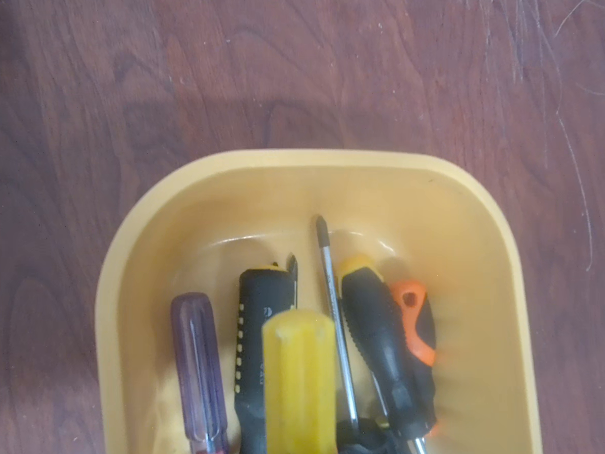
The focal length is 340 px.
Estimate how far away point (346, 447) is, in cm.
16.5
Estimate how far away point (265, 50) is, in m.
0.186
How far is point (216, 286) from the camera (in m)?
0.171
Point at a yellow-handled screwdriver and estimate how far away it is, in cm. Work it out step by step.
Position in the image: (299, 385)
Edge pixels: (266, 430), (335, 428)
Apparent size = √((335 - 266)² + (430 - 428)²) = 69 px
Real size ≈ 1.4 cm
Depth = focal length · real size / apparent size = 340 · 1.4 / 69 = 6.9 cm
